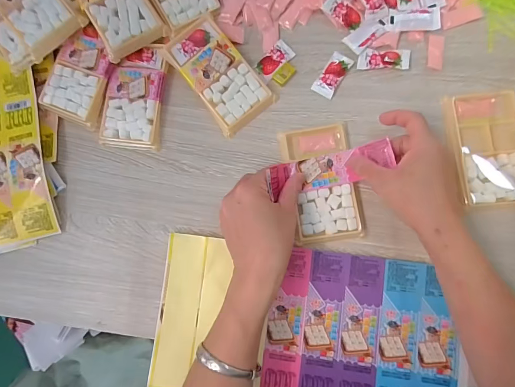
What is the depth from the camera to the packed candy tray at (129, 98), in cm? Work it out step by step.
Edge pixels: (145, 47), (135, 149)
True size parallel to the image plane ≈ 12.5 cm
Apparent size = √((145 − 135)² + (149 − 47)²) = 102 px
Focal length ≈ 330 px
Depth = focal length × true size / apparent size = 330 × 12.5 / 102 = 40.4 cm
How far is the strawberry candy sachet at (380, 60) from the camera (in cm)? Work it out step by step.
Edge pixels: (357, 59), (410, 59)
True size parallel to the image plane ≈ 6.3 cm
Apparent size = 410 − 357 = 53 px
Depth = focal length × true size / apparent size = 330 × 6.3 / 53 = 39.2 cm
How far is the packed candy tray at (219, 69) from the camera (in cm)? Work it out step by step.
Edge pixels: (182, 31), (253, 119)
True size parallel to the image plane ≈ 13.5 cm
Apparent size = √((253 − 182)² + (119 − 31)²) = 113 px
Depth = focal length × true size / apparent size = 330 × 13.5 / 113 = 39.4 cm
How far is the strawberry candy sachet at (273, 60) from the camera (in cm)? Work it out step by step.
Edge pixels: (289, 46), (260, 74)
True size parallel to the image plane ≈ 4.9 cm
Apparent size = √((289 − 260)² + (74 − 46)²) = 40 px
Depth = focal length × true size / apparent size = 330 × 4.9 / 40 = 40.4 cm
